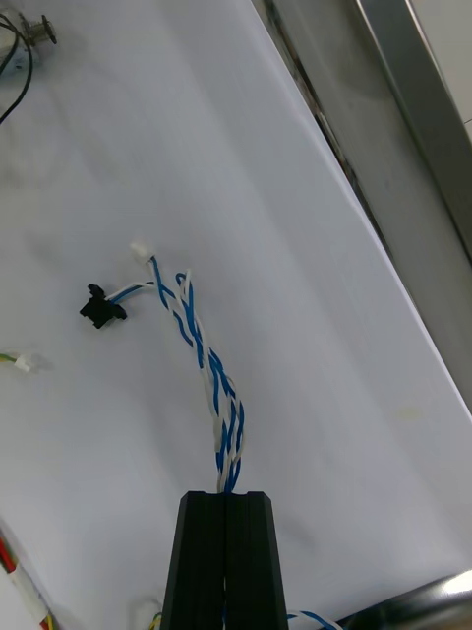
Q: Which one is more in the foreground, the spot at column 234, row 22 or the spot at column 78, row 472?
A: The spot at column 234, row 22
Q: Seen from the camera, which is farther off, the spot at column 438, row 256 or the spot at column 263, row 328?
A: The spot at column 263, row 328
Q: What's the depth of the spot at column 134, row 304 in this frame?
A: 13.1 cm
Q: Depth estimate for the spot at column 434, row 447, please.
A: 13.8 cm
